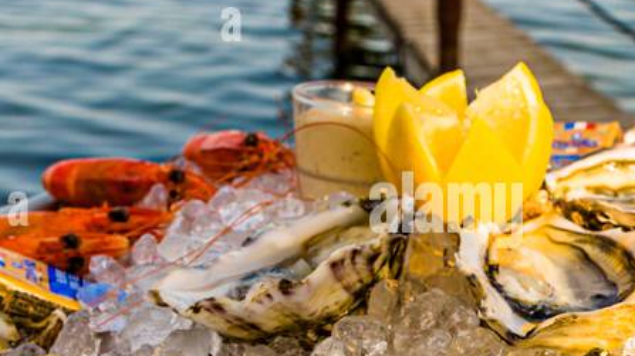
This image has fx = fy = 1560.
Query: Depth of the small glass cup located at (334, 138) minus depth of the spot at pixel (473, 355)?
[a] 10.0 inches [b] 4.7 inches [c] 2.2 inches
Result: [b]
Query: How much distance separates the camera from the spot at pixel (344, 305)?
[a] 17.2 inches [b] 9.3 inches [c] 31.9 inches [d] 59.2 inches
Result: [a]
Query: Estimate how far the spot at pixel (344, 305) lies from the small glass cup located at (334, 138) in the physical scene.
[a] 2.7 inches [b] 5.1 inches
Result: [b]
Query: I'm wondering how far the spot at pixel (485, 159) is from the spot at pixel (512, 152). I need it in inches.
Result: 0.4 inches
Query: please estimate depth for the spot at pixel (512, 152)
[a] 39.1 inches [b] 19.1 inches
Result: [b]
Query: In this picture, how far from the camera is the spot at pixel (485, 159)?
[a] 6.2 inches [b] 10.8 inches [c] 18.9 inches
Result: [c]
